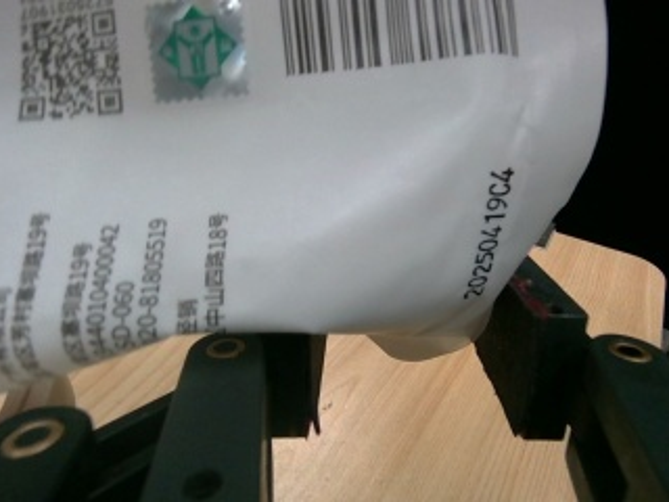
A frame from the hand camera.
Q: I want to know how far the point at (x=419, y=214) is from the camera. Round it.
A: 6 centimeters.
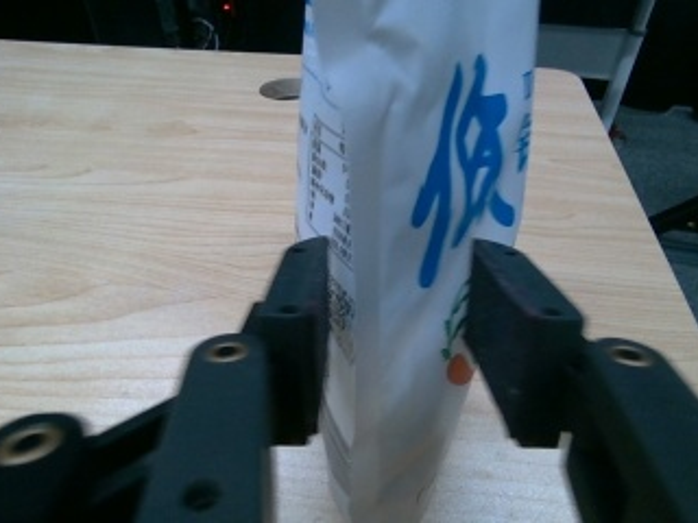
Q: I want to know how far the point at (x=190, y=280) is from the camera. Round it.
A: 23 centimeters.
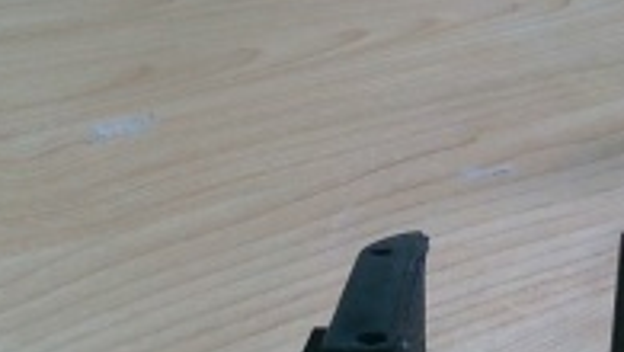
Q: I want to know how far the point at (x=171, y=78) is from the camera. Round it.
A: 29 centimeters.
